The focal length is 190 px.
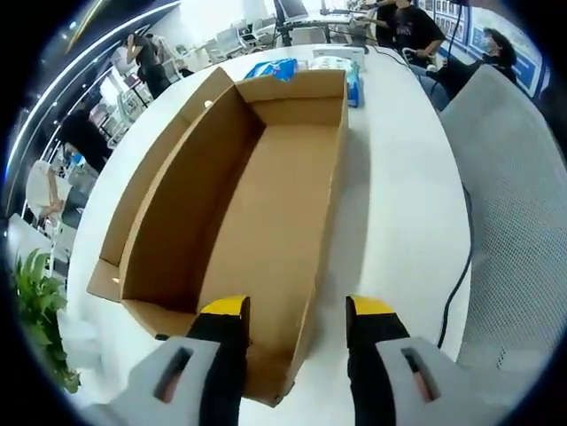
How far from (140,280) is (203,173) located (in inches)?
5.18

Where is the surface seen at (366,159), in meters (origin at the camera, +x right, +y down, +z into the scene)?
(0.089, -0.070, 0.213)

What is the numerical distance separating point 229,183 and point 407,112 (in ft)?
1.011

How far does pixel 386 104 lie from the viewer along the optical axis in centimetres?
25.5

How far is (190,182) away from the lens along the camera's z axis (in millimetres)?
174

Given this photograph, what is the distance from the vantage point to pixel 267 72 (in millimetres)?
258

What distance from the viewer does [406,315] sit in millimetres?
133

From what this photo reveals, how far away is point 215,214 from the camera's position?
21.2 centimetres

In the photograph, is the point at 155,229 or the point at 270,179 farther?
the point at 270,179

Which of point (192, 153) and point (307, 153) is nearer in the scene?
point (192, 153)

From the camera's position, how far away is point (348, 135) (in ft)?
0.769

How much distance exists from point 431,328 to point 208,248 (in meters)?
0.256

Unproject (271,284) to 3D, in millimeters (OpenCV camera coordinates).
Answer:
(-22, 65, 170)

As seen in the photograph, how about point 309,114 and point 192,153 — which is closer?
point 192,153

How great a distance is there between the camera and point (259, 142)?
0.258 metres

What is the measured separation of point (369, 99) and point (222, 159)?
0.873ft

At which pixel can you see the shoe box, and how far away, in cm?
(266, 221), 20.0 cm

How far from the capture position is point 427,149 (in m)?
0.202
